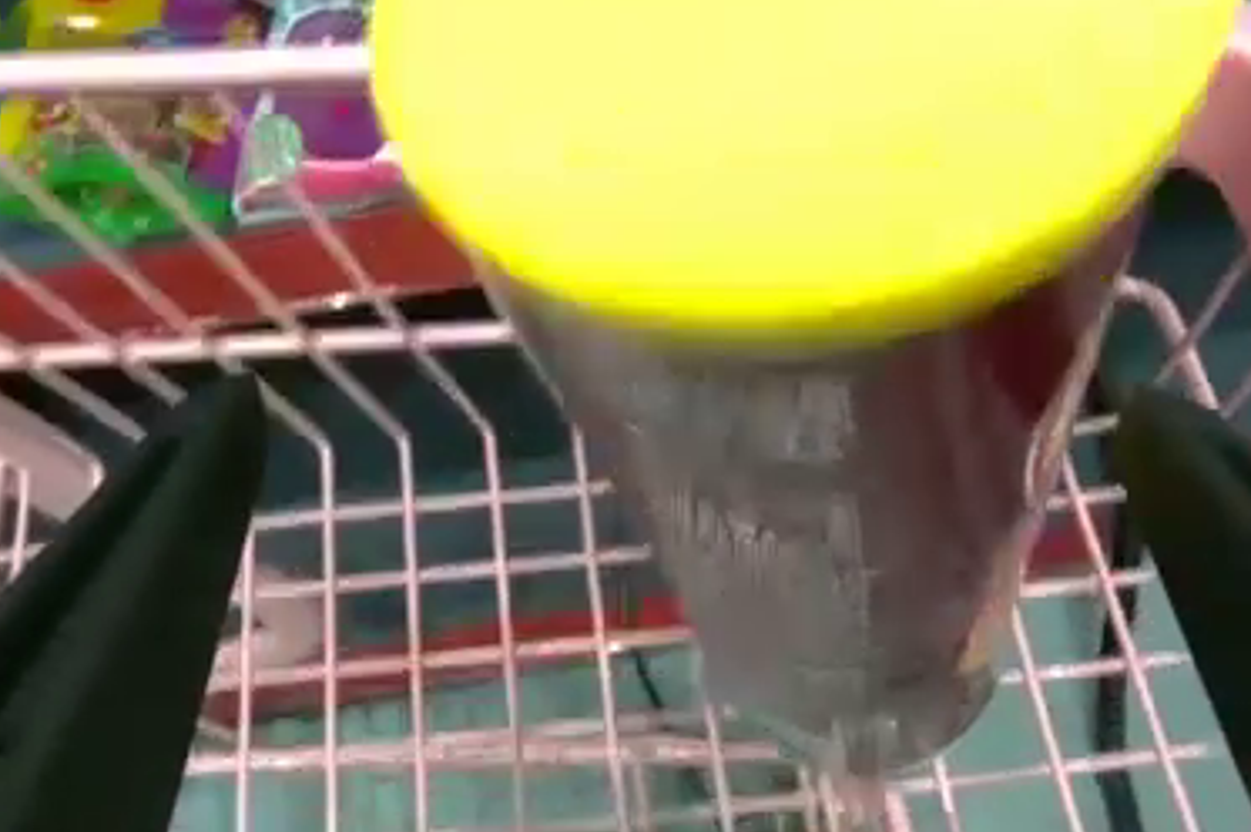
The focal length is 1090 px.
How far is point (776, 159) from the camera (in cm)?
7.6
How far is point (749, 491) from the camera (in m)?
0.095
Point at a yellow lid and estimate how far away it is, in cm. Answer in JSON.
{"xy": [793, 78], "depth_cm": 7.8}
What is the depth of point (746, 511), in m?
0.099
